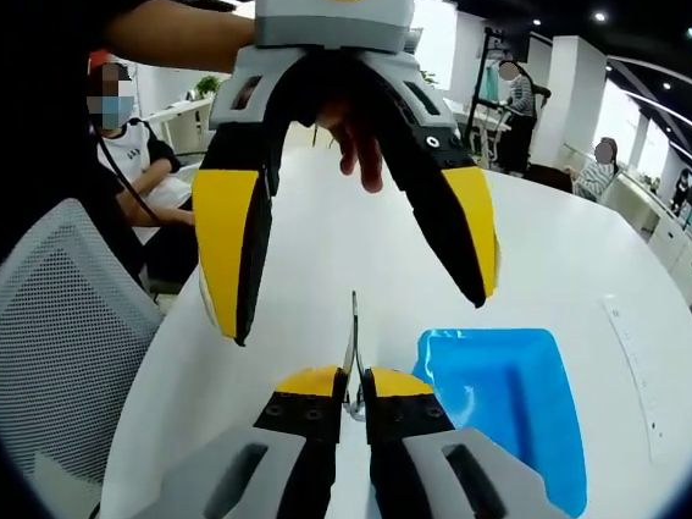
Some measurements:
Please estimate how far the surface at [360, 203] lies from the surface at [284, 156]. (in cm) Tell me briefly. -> Straight-line distance, the surface at [360, 203] to the surface at [284, 156]: 27.4 cm.
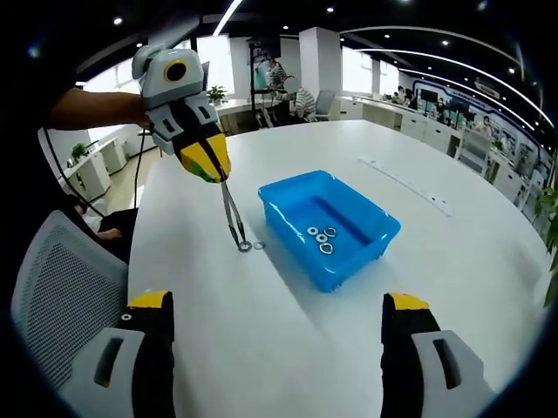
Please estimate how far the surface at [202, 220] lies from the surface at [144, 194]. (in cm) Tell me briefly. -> Straight-line distance, the surface at [202, 220] to the surface at [144, 194]: 24.6 cm.
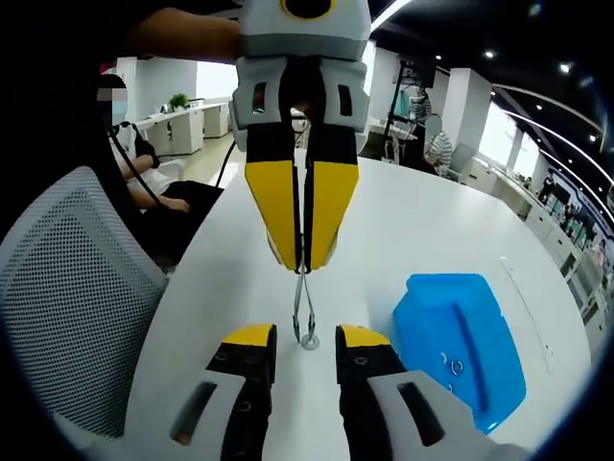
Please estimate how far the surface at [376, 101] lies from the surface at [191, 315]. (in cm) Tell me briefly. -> Straight-line distance, the surface at [376, 101] to the surface at [191, 315]: 456.6 cm.
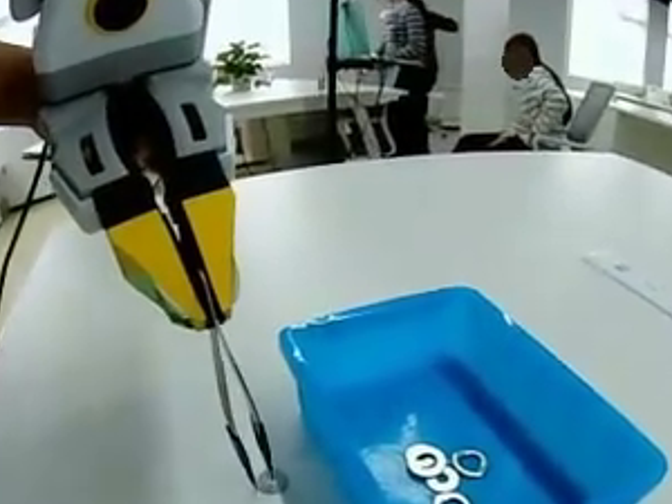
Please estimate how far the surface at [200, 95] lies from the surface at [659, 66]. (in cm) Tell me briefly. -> Straight-line distance, the surface at [200, 95] to the surface at [659, 66]: 648.3 cm.
